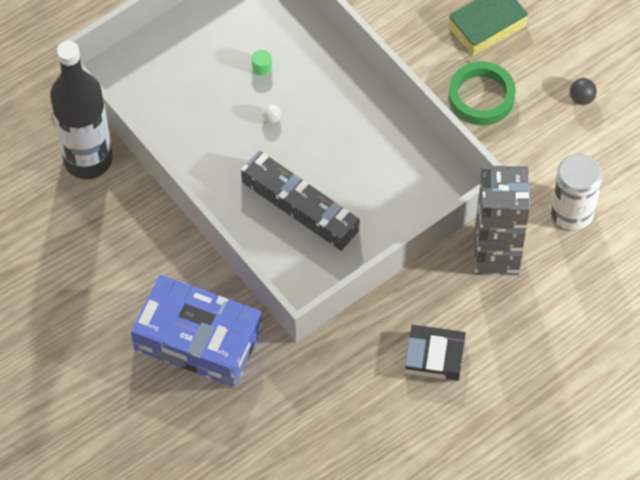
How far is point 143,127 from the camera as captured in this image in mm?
3484

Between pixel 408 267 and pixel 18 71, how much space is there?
698 millimetres

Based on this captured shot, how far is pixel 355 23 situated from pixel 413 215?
0.325m

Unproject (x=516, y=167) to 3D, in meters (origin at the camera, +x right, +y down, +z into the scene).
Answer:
(0.280, -0.103, 3.215)

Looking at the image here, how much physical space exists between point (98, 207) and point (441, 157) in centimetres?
52.9

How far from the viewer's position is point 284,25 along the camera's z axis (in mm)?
3574

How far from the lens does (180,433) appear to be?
10.636 ft

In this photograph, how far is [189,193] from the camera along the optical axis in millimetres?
3345

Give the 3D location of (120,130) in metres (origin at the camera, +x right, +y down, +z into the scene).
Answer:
(-0.305, -0.168, 3.452)

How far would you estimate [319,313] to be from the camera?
3.286 m

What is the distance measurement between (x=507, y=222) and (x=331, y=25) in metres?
0.535

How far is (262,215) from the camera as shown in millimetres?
3409

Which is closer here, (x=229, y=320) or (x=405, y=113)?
(x=229, y=320)

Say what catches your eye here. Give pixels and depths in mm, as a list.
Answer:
- ball (271, 113): 3464 mm

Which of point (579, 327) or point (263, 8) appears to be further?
point (263, 8)

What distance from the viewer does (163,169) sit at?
11.069 feet

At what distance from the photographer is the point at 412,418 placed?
128.03 inches
